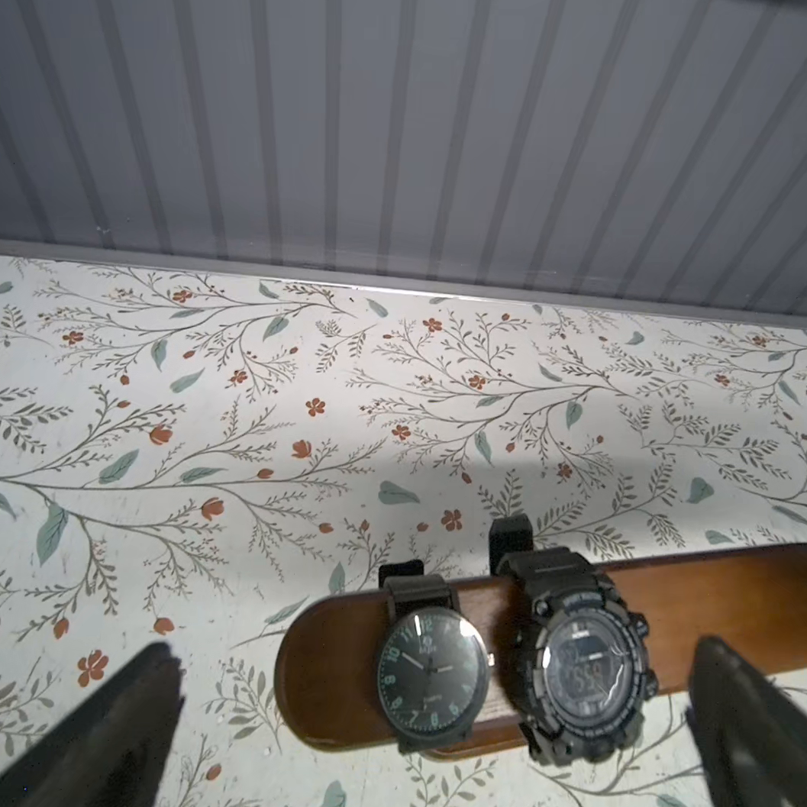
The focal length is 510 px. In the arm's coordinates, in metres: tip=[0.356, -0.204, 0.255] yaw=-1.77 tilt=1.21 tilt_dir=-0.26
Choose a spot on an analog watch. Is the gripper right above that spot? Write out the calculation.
Analog watch: pixel (432, 672)
Going straight down, the gripper lands at: (374, 751)
Error right in the image ≈ 0.017 m
Error up in the image ≈ 0.019 m
Image right, in the arm's axes = (cos(yaw), sin(yaw)) = (cos(-1.77), sin(-1.77)) = (-0.198, -0.980)
Image up, in the arm's axes = (-sin(yaw), cos(yaw)) = (0.980, -0.198)
Move = error right × image right + error up × image up = 0.017 × (-0.198, -0.980) + 0.019 × (0.980, -0.198) = (0.015, -0.020) m
New position = tip + move = (0.356, -0.204) + (0.015, -0.020) = (0.371, -0.224) m
Distance to move = √(0.015² + (-0.020)²) = 0.025 m
Lined up (within 0.02 m)? 0.025 ≥ 0.02, so no
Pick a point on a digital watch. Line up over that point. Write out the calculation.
Digital watch: pixel (589, 672)
Going straight down, the gripper lands at: (374, 751)
Error right in the image ≈ 0.069 m
Error up in the image ≈ 0.019 m
Image right, in the arm's axes = (cos(yaw), sin(yaw)) = (cos(-1.77), sin(-1.77)) = (-0.198, -0.980)
Image up, in the arm's axes = (-sin(yaw), cos(yaw)) = (0.980, -0.198)
Move = error right × image right + error up × image up = 0.069 × (-0.198, -0.980) + 0.019 × (0.980, -0.198) = (0.005, -0.071) m
New position = tip + move = (0.356, -0.204) + (0.005, -0.071) = (0.361, -0.275) m
Distance to move = √(0.005² + (-0.071)²) = 0.071 m
Lined up to begin with (within 0.02 m)? 0.071 ≥ 0.02, so no
